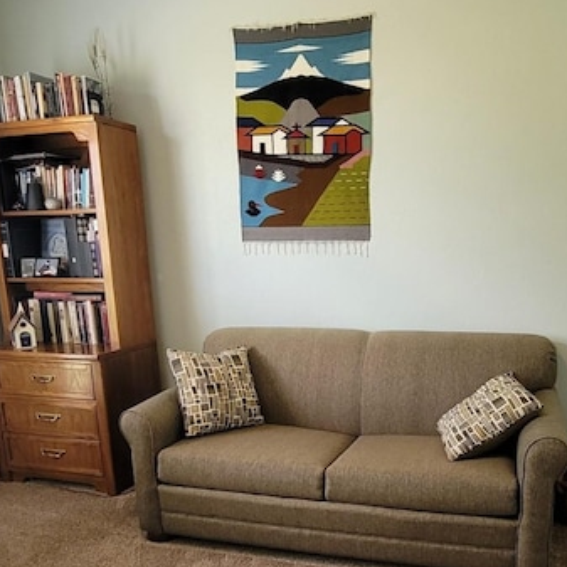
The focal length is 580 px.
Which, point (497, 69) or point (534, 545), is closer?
point (534, 545)

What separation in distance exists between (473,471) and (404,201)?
1.38m

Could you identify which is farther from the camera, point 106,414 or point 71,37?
point 71,37

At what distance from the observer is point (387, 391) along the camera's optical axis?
2631mm

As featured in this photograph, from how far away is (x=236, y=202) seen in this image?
320cm

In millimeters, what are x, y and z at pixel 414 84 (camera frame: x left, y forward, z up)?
(-629, 2811, 913)

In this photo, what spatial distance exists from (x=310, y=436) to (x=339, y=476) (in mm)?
398

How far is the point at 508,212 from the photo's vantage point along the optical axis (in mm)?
2665

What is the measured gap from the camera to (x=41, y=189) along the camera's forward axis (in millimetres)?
3364

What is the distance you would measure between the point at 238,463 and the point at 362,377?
73 cm

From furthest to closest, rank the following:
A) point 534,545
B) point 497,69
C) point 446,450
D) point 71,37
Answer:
point 71,37
point 497,69
point 446,450
point 534,545

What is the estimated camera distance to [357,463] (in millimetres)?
2199

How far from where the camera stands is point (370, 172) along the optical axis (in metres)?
2.91

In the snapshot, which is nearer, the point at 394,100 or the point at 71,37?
the point at 394,100

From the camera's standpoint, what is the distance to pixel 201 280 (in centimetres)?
334

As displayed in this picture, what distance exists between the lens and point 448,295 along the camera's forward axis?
2802 millimetres

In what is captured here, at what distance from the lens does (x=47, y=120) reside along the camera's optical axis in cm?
316

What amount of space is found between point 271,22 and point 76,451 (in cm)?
237

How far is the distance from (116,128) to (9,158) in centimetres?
68

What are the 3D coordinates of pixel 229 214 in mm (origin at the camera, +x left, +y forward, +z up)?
(265, 3225, 346)

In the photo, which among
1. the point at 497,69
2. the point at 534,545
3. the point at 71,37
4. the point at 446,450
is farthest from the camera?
the point at 71,37

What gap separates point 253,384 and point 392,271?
892 mm

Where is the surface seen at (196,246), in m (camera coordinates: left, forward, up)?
(0.46, 3.33, 0.18)
